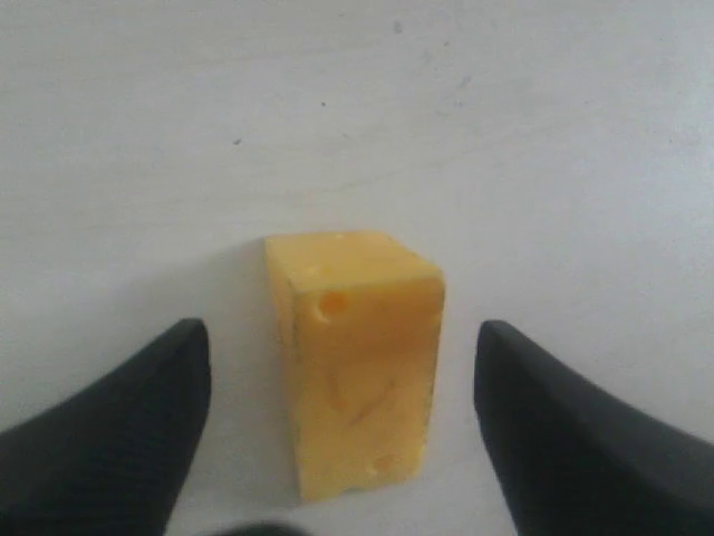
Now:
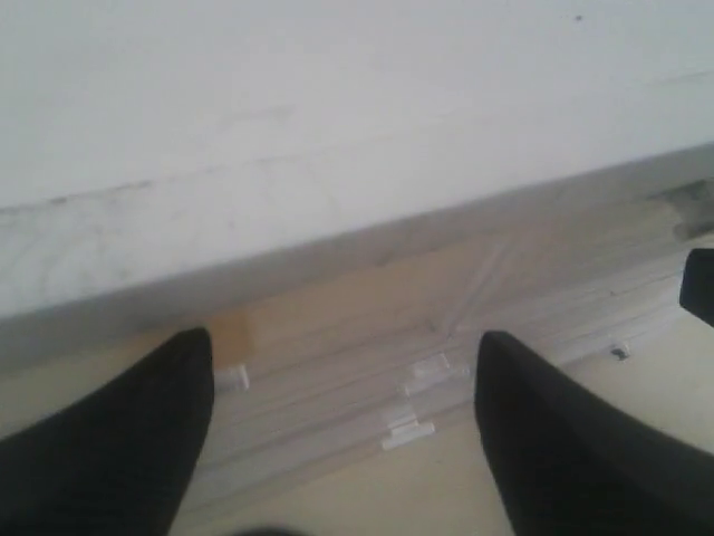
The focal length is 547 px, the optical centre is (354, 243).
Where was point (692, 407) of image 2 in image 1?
out of view
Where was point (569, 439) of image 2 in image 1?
on the gripper
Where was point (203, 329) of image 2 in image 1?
on the gripper
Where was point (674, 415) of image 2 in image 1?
out of view
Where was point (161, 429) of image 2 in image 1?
on the gripper
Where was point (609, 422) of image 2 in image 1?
on the gripper
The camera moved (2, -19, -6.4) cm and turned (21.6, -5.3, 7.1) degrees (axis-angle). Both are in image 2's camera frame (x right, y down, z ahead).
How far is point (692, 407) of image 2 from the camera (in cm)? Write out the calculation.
Same point in image 1: out of view, so can't triangulate
Depth ≈ 34.7 cm
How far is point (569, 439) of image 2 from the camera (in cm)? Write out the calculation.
Same point in image 1: it moves with the camera, so can't triangulate
Depth ≈ 7.9 cm
